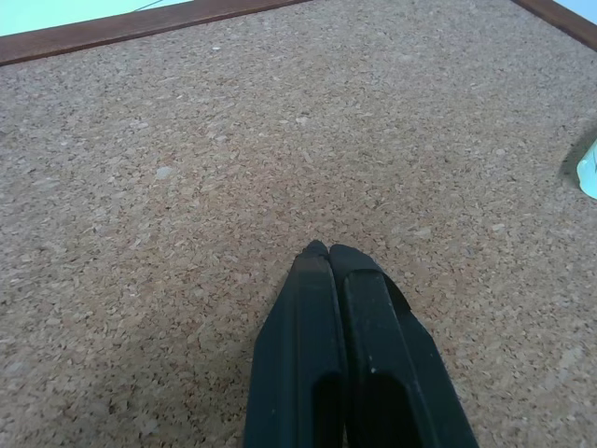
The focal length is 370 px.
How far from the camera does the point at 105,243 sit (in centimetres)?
10.4

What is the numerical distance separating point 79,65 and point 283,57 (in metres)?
0.08

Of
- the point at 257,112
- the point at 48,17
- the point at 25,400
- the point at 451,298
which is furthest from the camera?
the point at 48,17

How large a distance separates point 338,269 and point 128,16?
6.27 inches

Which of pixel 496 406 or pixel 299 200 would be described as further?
pixel 299 200

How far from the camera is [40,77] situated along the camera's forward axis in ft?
0.46

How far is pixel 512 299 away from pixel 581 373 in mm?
23

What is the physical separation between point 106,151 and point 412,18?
0.525 feet

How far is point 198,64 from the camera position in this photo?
0.498 feet

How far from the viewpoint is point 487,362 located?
0.307 feet

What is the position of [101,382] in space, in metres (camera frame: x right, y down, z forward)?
(-0.046, 0.037, 0.085)

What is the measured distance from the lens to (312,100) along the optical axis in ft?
0.47

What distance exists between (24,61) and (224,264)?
0.13 meters

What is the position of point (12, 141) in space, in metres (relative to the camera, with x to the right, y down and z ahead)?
(-0.096, -0.028, 0.122)

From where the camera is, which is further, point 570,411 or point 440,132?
point 440,132

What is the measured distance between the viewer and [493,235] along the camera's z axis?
115 mm

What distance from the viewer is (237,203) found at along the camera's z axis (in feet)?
0.38

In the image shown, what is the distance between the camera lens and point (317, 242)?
10.8 centimetres

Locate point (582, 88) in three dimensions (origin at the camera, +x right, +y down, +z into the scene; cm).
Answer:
(12.8, -6.2, 16.4)

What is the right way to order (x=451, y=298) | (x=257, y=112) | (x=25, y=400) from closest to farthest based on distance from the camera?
(x=25, y=400)
(x=451, y=298)
(x=257, y=112)

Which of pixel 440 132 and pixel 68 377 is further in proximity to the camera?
pixel 440 132

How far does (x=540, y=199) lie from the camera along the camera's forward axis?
12.5 centimetres
